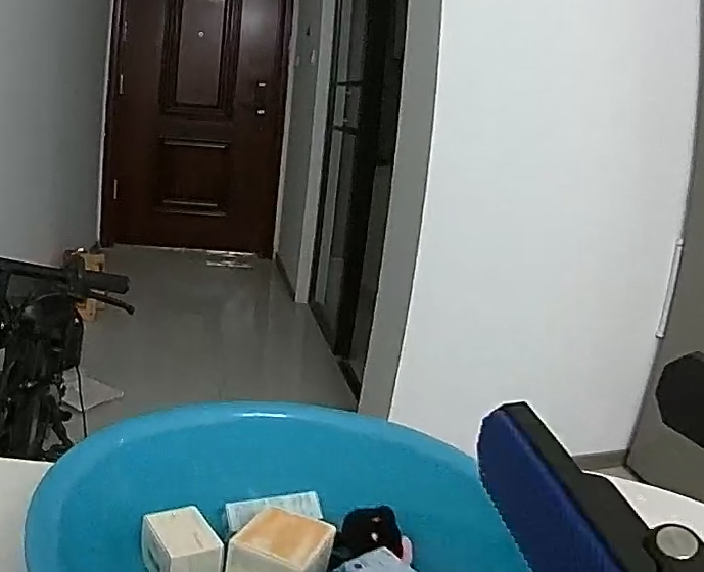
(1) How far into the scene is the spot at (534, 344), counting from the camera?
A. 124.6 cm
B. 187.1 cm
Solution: B.
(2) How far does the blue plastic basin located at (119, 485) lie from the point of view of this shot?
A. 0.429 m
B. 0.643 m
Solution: A.
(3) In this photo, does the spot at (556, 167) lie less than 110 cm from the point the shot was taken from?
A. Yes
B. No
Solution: B.
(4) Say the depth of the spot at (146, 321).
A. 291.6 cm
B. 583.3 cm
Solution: A.
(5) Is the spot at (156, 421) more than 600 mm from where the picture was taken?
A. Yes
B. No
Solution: B.
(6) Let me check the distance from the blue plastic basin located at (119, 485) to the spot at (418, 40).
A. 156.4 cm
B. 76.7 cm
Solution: A.
